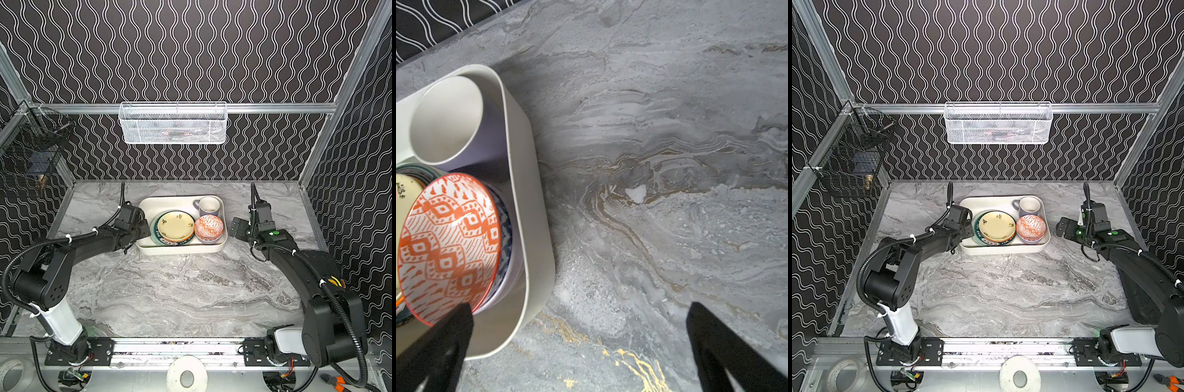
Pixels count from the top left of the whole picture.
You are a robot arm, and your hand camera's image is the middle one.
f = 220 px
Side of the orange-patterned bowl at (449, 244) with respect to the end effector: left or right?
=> left
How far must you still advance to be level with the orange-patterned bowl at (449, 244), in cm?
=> 12.3 centimeters
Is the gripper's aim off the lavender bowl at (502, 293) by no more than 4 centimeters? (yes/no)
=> no
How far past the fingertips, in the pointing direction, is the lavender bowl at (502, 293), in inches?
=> 3.0 inches
